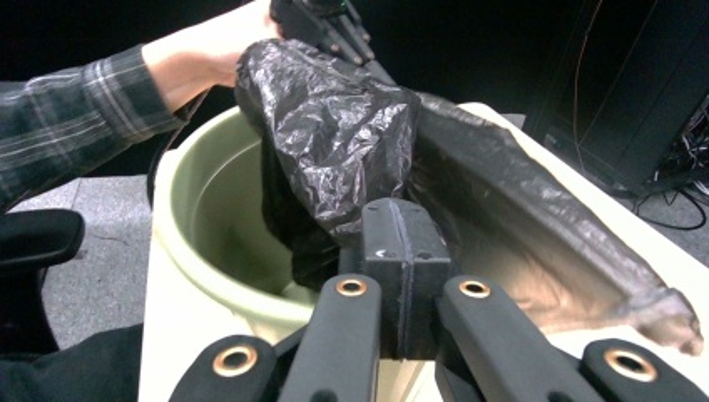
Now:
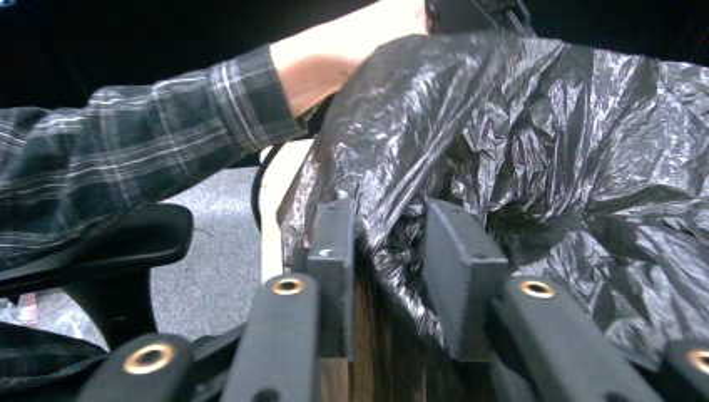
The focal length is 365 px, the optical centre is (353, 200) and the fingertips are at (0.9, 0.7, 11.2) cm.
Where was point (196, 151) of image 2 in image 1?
[77, 142]
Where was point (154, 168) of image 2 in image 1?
[34, 158]
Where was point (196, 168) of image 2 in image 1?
[79, 158]
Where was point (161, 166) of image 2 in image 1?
[41, 157]
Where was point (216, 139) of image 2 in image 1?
[96, 131]
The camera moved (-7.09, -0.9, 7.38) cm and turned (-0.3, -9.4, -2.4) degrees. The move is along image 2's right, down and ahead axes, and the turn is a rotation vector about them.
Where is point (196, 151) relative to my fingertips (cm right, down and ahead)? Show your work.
In image 1: (77, 142)
Lens distortion: too large to triangulate
Estimated depth ≈ 30.8 cm
Right of the camera ≈ -13.4 cm
Down from the camera ≈ -4.2 cm
From the fingertips = (right, down, depth) - fingertips = (-13.4, -4.2, 30.8) - (0.9, 0.7, 11.2) = (-14.3, -4.9, 19.6) cm
Would the fingertips close on that exact spot? no
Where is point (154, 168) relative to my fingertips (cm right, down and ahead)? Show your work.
In image 1: (34, 158)
Lens distortion: too large to triangulate
Estimated depth ≈ 30.8 cm
Right of the camera ≈ -17.0 cm
Down from the camera ≈ -2.7 cm
From the fingertips = (right, down, depth) - fingertips = (-17.0, -2.7, 30.8) - (0.9, 0.7, 11.2) = (-17.9, -3.4, 19.6) cm
Would the fingertips close on that exact spot? no
